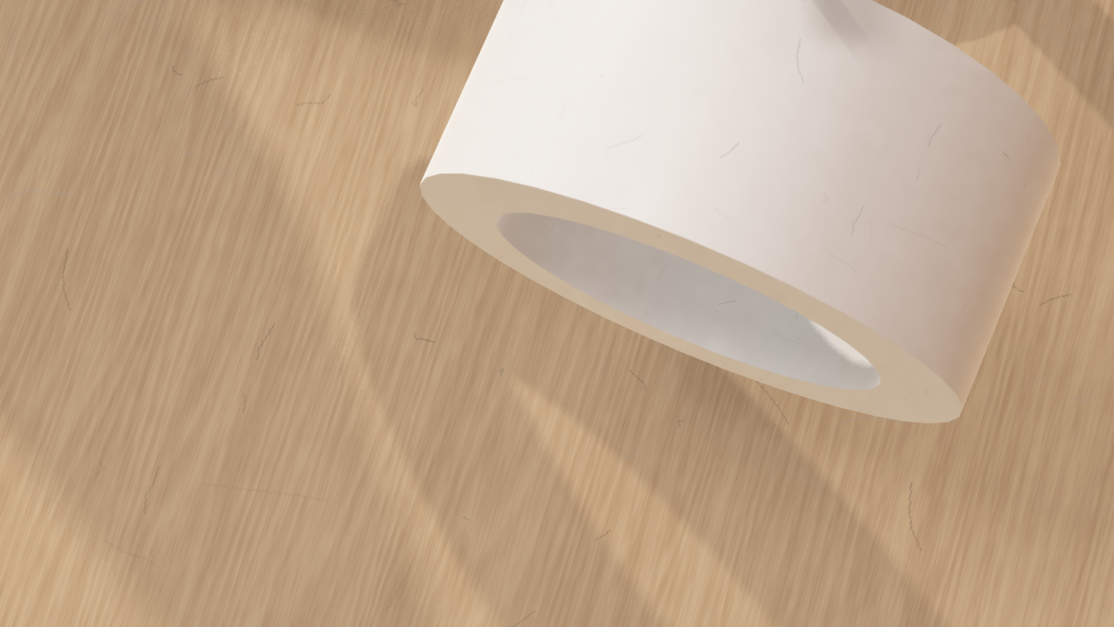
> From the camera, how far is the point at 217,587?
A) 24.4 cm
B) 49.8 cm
B) 49.8 cm
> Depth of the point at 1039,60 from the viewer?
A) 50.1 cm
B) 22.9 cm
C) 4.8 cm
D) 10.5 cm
A) 50.1 cm
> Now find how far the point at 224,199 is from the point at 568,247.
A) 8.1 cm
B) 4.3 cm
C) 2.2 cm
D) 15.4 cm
D) 15.4 cm
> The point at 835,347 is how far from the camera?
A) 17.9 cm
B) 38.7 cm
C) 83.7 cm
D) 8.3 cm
B) 38.7 cm
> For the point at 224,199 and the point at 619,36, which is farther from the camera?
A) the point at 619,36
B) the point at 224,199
B) the point at 224,199
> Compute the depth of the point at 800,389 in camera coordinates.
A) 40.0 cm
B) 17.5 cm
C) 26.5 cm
A) 40.0 cm
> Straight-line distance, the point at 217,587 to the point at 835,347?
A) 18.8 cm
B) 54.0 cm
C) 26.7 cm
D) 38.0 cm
A) 18.8 cm
